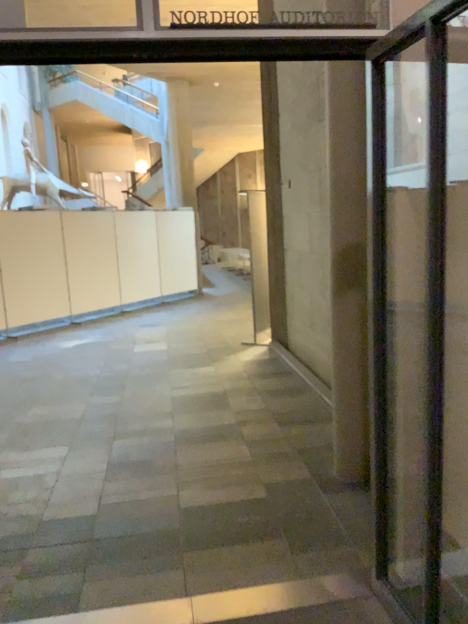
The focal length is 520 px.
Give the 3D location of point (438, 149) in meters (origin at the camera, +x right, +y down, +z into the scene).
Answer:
(0.60, -0.45, 1.52)

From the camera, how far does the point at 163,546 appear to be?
2.56 m

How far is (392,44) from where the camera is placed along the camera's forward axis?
1.75 m

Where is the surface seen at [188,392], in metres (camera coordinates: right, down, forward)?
(-0.42, 0.82, 4.91)

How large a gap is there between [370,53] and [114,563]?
2412 mm

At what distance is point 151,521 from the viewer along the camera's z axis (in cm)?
278

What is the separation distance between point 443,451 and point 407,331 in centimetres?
52

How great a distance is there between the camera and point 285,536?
259 cm

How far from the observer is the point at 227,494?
3.03 m

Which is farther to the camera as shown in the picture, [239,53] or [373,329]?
[373,329]

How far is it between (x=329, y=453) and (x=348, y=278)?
1.26 metres

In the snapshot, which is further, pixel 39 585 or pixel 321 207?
pixel 321 207

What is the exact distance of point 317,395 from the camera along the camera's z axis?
15.4 ft

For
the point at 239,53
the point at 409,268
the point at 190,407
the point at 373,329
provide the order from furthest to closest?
the point at 190,407 → the point at 373,329 → the point at 409,268 → the point at 239,53

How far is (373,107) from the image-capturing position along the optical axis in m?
1.93

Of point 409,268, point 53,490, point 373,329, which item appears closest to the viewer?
point 409,268

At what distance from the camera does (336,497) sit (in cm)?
292

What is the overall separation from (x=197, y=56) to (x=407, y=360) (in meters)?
1.36

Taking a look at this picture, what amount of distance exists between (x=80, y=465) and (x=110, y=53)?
8.67 ft

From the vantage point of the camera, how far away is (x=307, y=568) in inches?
92.4

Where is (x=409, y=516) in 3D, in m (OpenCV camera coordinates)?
(0.71, 0.85, 2.11)

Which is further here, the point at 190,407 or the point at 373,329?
the point at 190,407

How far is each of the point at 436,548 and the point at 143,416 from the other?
294cm
